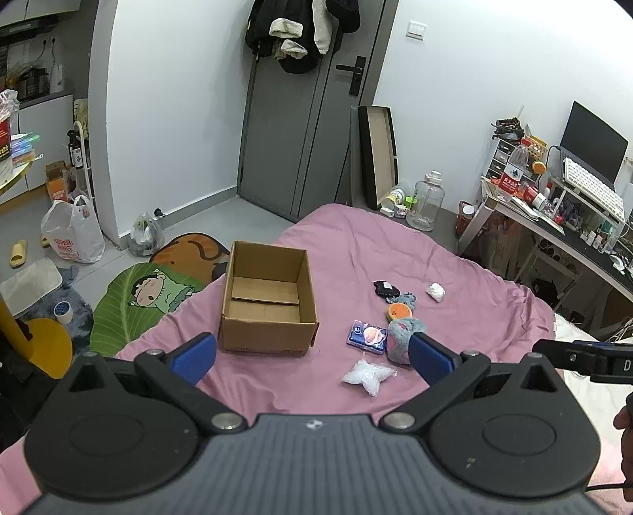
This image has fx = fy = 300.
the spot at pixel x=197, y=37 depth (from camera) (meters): 1.02
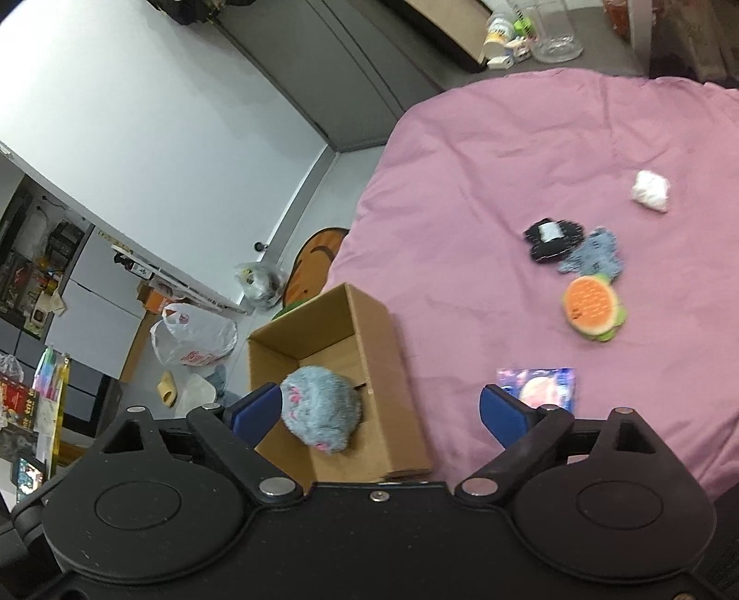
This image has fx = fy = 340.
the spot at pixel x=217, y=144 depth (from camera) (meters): 1.16
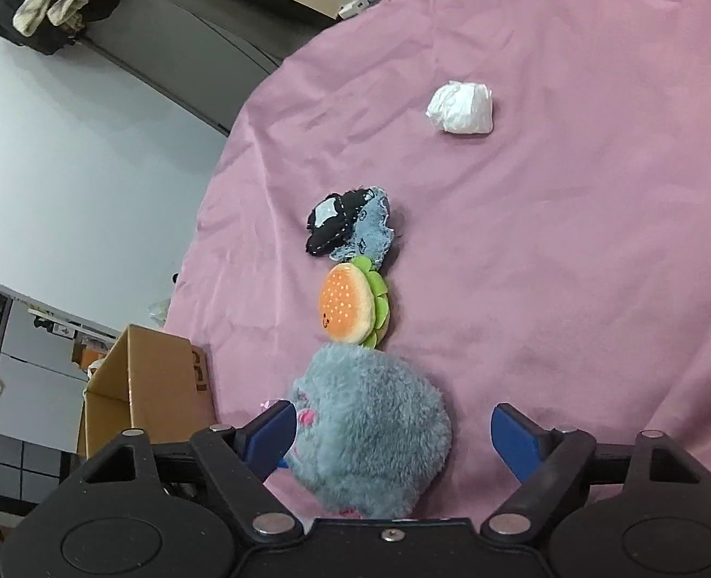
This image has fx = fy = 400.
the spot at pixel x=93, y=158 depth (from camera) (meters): 1.17
